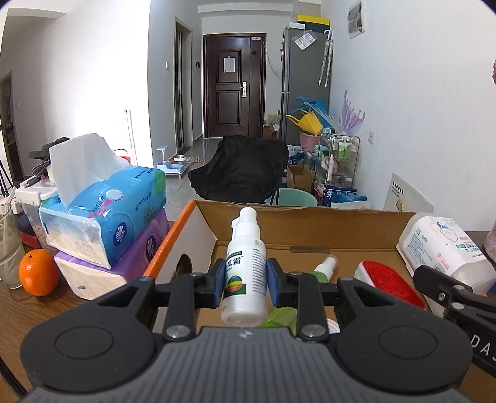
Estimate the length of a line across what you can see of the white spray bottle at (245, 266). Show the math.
Real size ≈ 2.4 cm
Endpoints: (226, 267), (266, 266)
Size in pixels = √((266 − 226)² + (267 − 266)²) = 40 px
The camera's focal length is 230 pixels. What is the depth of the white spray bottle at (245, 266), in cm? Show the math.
Depth = focal length × real size ÷ size in pixels = 230 × 2.4 ÷ 40 = 13.8 cm
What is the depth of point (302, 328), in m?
0.061
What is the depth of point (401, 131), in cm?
104.8
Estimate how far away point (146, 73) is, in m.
1.934
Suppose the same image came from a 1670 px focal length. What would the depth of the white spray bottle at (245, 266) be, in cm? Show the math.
Depth = focal length × real size ÷ size in pixels = 1670 × 2.4 ÷ 40 = 100.2 cm
